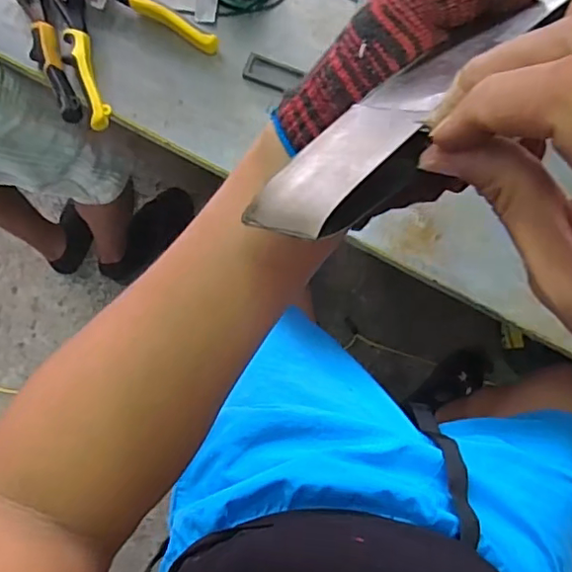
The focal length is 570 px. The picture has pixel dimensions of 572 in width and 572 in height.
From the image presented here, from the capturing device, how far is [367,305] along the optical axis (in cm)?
132.2

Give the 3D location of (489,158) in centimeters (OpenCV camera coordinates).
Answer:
(6.5, -4.0, 17.8)

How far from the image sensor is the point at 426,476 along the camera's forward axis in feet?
1.540

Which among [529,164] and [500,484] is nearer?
[529,164]

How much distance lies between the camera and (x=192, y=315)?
269 millimetres

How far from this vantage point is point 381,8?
0.234 metres

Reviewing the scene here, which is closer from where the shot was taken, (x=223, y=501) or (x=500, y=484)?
(x=223, y=501)

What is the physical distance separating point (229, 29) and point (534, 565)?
2.052 feet

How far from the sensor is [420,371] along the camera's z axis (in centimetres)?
132.4

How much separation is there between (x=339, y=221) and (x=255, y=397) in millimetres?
394

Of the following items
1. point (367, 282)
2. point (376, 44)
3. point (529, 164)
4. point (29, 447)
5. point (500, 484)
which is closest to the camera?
point (529, 164)

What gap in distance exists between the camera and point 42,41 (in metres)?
0.623

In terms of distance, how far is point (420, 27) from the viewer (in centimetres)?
23.4

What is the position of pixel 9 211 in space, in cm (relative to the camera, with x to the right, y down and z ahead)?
(-52.5, -13.7, 113.0)

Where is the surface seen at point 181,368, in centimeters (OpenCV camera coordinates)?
(-4.9, 4.1, 27.3)

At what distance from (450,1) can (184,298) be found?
17.2 cm

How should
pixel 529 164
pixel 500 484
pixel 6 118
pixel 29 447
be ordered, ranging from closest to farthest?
pixel 529 164, pixel 29 447, pixel 500 484, pixel 6 118

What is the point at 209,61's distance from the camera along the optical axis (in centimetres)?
64.2

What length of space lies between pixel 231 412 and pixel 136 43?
41.3cm

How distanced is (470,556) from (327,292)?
87.9 centimetres

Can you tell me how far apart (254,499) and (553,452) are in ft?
1.076

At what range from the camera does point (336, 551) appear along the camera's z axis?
38.2cm
